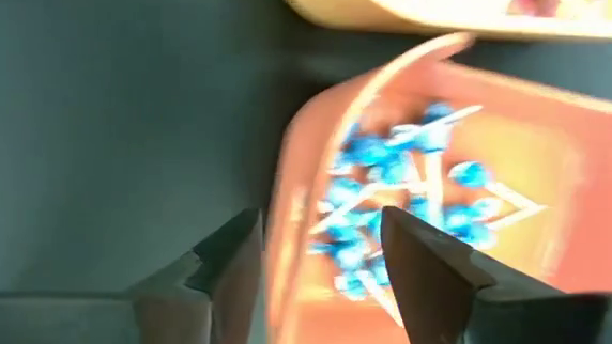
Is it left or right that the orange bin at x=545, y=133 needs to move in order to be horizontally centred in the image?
left
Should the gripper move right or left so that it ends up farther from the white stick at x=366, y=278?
left
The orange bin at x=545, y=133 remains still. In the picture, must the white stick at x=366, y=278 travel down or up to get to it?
up
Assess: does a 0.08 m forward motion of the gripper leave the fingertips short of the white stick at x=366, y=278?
yes
